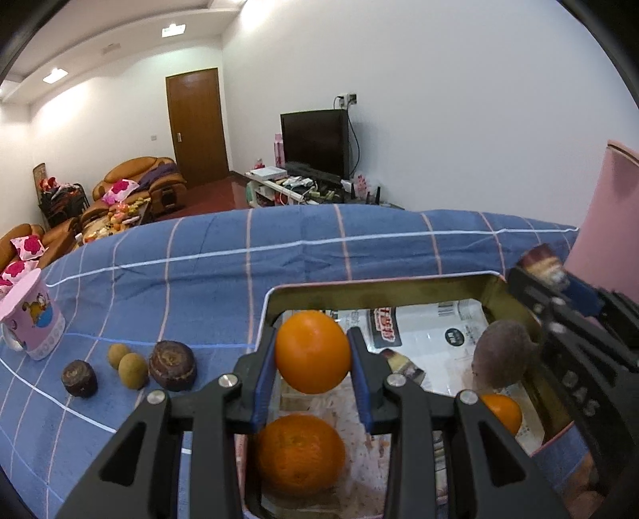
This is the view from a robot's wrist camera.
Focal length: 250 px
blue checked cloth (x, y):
200,272
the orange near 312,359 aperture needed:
35 millimetres
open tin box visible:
true
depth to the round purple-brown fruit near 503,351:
115 millimetres
